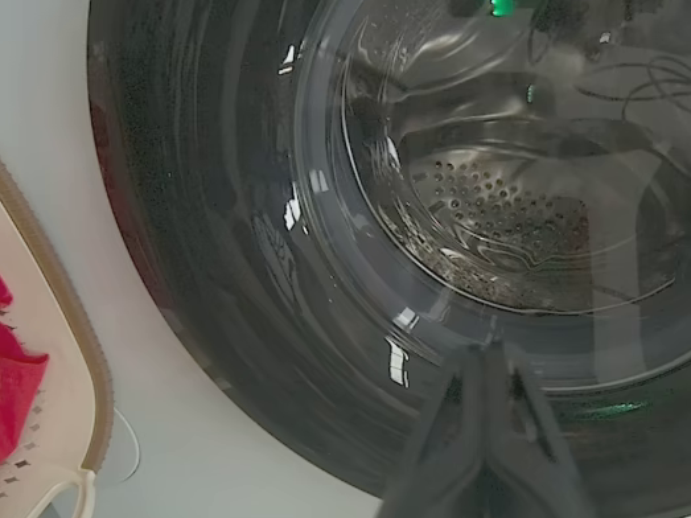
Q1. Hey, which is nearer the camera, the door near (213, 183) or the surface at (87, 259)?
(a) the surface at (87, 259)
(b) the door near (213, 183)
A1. (b)

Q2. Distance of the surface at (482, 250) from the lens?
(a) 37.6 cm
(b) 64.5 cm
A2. (a)

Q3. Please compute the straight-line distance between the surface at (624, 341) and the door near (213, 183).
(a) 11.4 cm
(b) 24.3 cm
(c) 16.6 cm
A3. (b)

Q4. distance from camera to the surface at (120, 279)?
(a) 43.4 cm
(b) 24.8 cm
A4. (a)

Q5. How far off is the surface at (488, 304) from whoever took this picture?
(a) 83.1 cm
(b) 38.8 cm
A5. (b)

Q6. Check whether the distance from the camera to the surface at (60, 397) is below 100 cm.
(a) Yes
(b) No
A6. (a)

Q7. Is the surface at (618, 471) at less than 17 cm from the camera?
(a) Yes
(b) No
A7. (b)

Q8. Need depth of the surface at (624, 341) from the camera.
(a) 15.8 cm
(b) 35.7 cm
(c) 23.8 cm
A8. (b)

